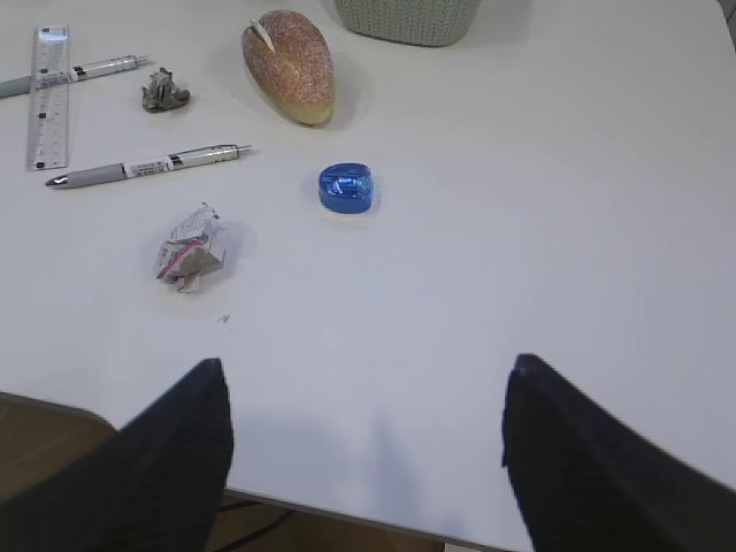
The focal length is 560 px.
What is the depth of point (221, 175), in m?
0.431
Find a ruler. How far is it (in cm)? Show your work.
Pixel: (47, 152)
Endpoints: (31, 97), (67, 98)
Apparent size = sqrt((67 - 31)^2 + (98 - 97)^2) = 36 px
Physical size ≈ 2.9 cm
Distance from the camera = focal length * physical size / apparent size = 560 * 2.9 / 36 = 45.1 cm
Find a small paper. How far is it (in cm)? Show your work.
Pixel: (192, 252)
Endpoints: (163, 281), (219, 227)
Apparent size = sqrt((219 - 163)^2 + (281 - 227)^2) = 78 px
Physical size ≈ 4.9 cm
Distance from the camera = focal length * physical size / apparent size = 560 * 4.9 / 78 = 35.2 cm
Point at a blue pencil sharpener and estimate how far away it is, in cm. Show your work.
Pixel: (346, 183)
Endpoints: (319, 188), (373, 188)
Apparent size = 373 - 319 = 54 px
Physical size ≈ 3.9 cm
Distance from the camera = focal length * physical size / apparent size = 560 * 3.9 / 54 = 40.4 cm
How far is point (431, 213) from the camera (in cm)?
41.8
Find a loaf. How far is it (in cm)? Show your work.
Pixel: (284, 48)
Endpoints: (263, 89), (327, 46)
Apparent size = sqrt((327 - 263)^2 + (89 - 46)^2) = 77 px
Physical size ≈ 6.1 cm
Distance from the camera = focal length * physical size / apparent size = 560 * 6.1 / 77 = 44.4 cm
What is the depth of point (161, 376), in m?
0.338
